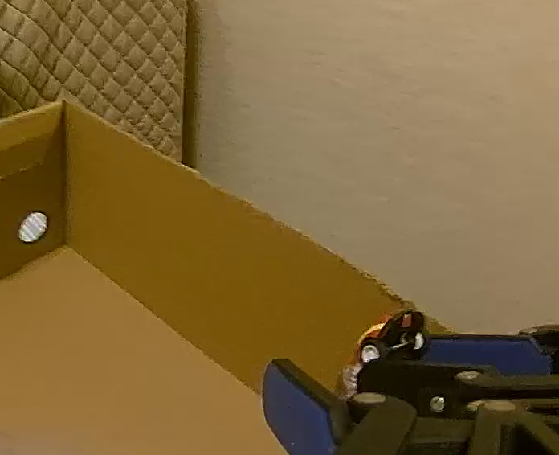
- How far does the spot at pixel (436, 199) lie from the point of view of this shot? I need it in centimeters. Return JSON.
- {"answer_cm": 79.3}
- which of the spot at pixel (236, 235) and the spot at pixel (529, 116) does the camera see from farther away
Return JSON.
- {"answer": "spot at pixel (529, 116)"}
- I'd like the distance from the camera to the spot at pixel (414, 328). I need it in centimeters. Return JSON.
- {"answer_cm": 22.2}
